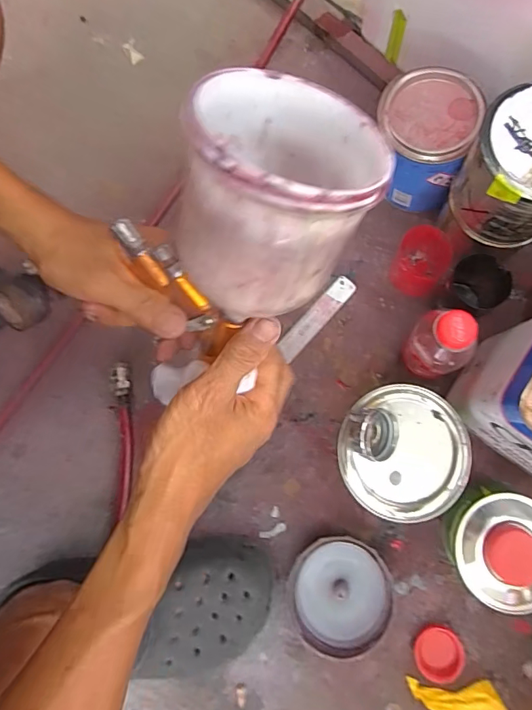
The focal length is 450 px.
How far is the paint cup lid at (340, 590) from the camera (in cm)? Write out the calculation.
Edges: (340, 536), (340, 659)
Real size ~ 12.6 cm
Size in pixels = 659 - 536 = 123 px
Depth = focal length * real size / size in pixels = 450 * 12.6 / 123 = 46.1 cm
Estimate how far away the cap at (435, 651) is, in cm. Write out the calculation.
Edges: (438, 624), (438, 685)
Real size ~ 6.2 cm
Size in pixels = 685 - 624 = 61 px
Depth = focal length * real size / size in pixels = 450 * 6.2 / 61 = 45.7 cm
